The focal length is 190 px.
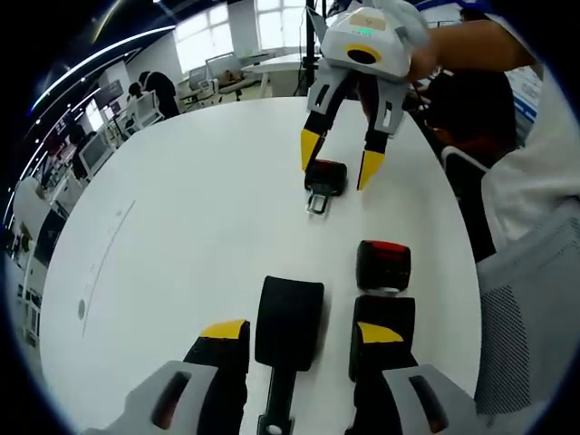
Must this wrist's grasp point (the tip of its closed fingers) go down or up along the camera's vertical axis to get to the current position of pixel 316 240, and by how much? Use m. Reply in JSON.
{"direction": "up", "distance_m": 0.049}

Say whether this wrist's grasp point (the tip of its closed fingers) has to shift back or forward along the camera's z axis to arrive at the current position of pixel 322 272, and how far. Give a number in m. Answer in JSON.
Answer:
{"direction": "forward", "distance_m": 0.067}

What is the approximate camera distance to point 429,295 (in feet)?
0.521

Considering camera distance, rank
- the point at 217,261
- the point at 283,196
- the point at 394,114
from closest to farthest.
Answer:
the point at 394,114, the point at 217,261, the point at 283,196

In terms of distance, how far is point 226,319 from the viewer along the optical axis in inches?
6.28

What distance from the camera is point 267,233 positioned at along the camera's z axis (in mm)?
209

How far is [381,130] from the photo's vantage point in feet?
0.529

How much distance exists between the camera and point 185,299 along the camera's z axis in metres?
0.169

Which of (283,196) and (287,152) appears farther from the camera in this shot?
(287,152)

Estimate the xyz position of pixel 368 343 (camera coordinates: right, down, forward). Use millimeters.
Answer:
(32, 52, 74)

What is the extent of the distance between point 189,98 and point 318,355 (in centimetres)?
362.9

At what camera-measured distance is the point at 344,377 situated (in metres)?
0.127

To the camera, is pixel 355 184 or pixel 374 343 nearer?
pixel 374 343

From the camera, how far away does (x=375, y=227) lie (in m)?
0.207

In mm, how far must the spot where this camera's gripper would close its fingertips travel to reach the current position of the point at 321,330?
49

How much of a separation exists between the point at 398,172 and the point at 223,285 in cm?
28.4

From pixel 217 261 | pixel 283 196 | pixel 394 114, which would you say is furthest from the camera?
pixel 283 196

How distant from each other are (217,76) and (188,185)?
7.881 feet

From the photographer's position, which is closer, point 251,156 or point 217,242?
point 217,242

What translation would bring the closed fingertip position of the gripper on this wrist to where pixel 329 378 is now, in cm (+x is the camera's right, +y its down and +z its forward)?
(2.3, 6.7, 1.2)

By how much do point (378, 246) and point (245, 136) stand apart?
319 millimetres

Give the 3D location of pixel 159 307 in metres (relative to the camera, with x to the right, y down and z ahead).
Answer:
(-0.156, 0.085, 0.162)

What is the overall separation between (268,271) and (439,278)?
0.619 ft

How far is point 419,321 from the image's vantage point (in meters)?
0.146

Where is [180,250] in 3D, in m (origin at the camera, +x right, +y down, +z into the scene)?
(-0.142, 0.023, 0.202)

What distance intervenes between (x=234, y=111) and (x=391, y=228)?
49.3 cm

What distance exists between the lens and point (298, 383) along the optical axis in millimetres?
126
